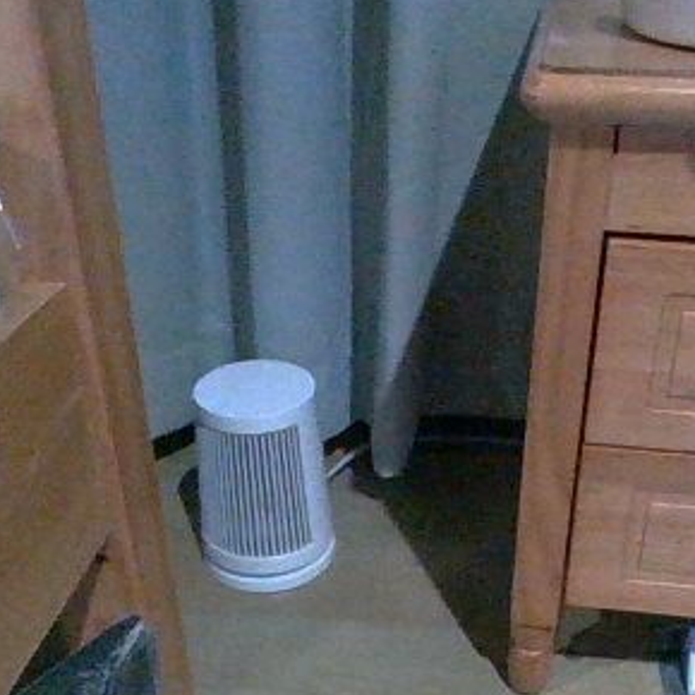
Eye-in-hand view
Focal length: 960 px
What's the actual width across the small white ribbed cylindrical appliance, in cm? Roughly is fine. -> 12 cm
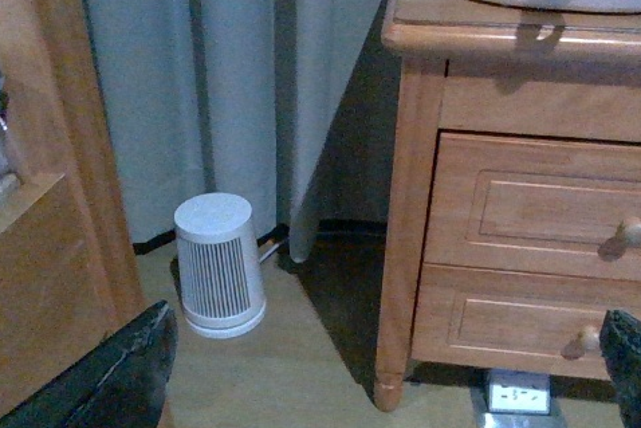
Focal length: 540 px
What's the actual width across the small white ribbed canister, in cm? Roughly is fine. -> 12 cm
